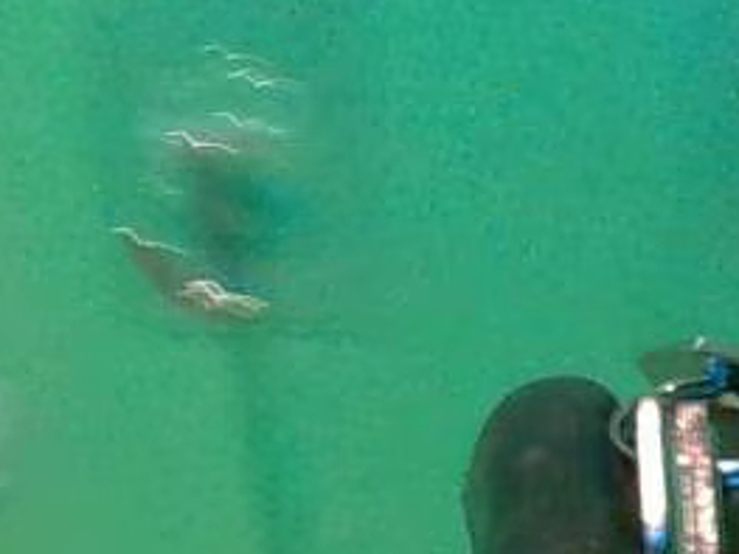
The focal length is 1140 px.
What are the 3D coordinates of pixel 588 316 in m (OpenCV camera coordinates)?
(0.032, 0.006, 0.162)

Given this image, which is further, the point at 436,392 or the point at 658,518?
the point at 436,392

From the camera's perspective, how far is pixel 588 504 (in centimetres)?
7.5

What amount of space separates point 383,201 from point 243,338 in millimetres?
39

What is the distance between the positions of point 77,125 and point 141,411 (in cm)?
5.2

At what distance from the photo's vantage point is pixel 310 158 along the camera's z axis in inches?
7.34

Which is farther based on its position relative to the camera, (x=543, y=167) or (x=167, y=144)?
(x=167, y=144)

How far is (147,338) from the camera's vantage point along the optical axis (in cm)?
21.4

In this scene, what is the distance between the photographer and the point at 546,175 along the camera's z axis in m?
0.163

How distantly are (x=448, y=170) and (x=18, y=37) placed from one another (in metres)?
0.091

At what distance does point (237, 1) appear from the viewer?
190mm

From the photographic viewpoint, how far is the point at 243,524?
0.681ft

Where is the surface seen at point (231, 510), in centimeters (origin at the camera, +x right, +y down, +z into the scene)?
(-2.4, 4.2, 20.8)

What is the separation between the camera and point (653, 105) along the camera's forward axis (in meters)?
0.152

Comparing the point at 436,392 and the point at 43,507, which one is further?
the point at 43,507

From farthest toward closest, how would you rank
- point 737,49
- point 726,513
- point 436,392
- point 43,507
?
point 43,507 → point 436,392 → point 737,49 → point 726,513

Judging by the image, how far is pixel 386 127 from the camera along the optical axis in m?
0.177

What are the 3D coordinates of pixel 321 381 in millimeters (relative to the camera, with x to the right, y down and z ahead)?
(-7, 17, 192)

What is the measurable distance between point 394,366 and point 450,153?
0.116 feet

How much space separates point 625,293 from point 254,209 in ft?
0.218

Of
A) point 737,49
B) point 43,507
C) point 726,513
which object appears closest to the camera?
point 726,513

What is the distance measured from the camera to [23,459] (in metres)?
0.241

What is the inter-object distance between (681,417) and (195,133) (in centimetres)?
13.2
